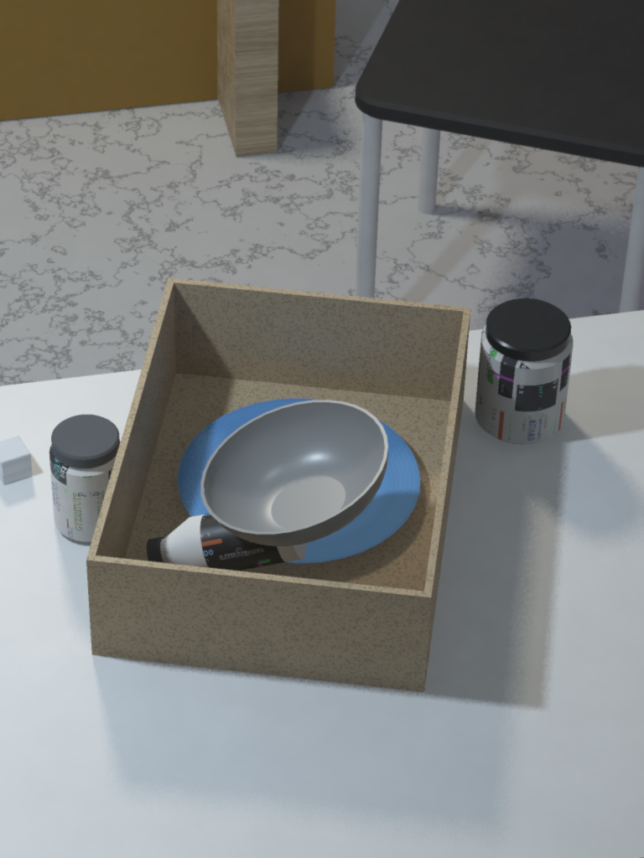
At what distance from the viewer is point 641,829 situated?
2050mm

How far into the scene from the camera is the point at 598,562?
2288 millimetres

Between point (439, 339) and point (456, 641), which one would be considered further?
point (439, 339)

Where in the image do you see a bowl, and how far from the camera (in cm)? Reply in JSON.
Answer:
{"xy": [296, 472], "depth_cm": 223.2}

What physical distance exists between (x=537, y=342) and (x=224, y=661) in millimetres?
446

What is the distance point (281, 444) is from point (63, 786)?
15.05 inches

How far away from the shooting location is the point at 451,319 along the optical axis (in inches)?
93.81

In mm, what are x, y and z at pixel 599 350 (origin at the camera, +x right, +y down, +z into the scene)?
(288, -81, 2522)

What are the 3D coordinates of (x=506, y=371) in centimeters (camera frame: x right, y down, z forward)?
(17.8, -5.5, 234.7)

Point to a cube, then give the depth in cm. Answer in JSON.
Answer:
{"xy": [14, 460], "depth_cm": 233.6}

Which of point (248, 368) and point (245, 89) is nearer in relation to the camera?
point (248, 368)

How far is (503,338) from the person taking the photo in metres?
2.340

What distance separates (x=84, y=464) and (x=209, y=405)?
0.245 m

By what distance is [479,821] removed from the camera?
2.053m

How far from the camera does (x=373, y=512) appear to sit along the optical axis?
7.594 feet

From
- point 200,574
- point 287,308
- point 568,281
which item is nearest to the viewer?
point 200,574

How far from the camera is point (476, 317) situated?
11.984ft

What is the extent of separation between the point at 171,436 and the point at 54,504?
0.563 feet

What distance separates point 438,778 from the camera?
208.7 centimetres
